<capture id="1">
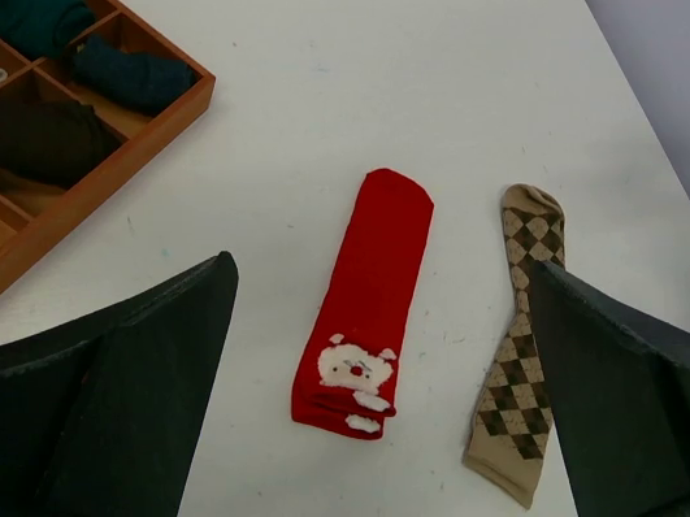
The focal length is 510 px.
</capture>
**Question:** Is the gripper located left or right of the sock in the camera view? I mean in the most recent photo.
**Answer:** left

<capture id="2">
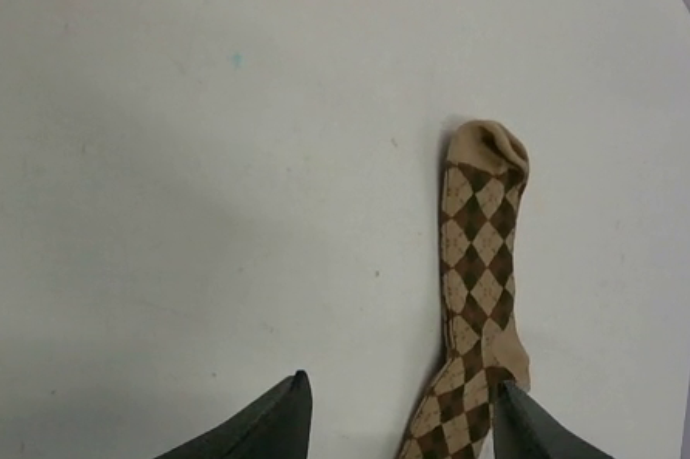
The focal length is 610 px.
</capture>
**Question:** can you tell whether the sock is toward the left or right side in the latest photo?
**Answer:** right

